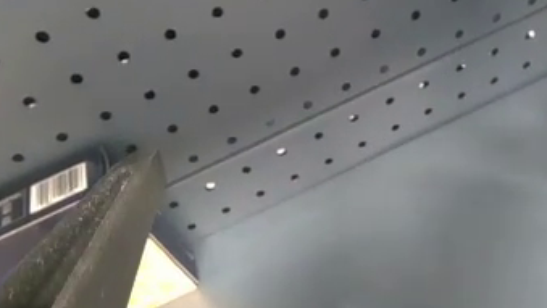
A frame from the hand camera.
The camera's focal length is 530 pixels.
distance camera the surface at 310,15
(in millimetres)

280

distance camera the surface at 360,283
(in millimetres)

298

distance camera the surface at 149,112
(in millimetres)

290

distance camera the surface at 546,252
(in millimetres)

275

